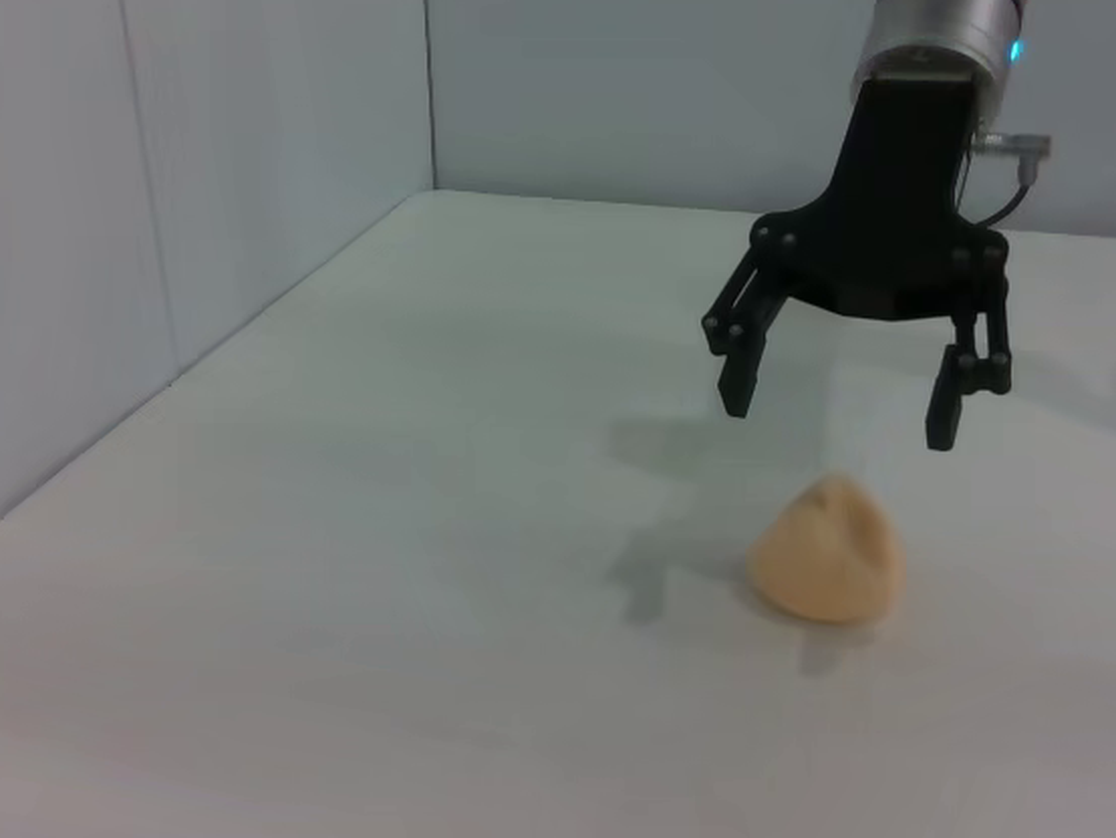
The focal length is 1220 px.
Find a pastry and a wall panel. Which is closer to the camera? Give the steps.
Pastry: at (826, 554), depth ≈ 47.8 cm
Wall panel: at (119, 178), depth ≈ 61.3 cm
Depths: 47.8 < 61.3
Answer: pastry
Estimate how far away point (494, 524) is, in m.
0.55
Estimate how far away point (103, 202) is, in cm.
60.3
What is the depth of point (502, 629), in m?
0.48
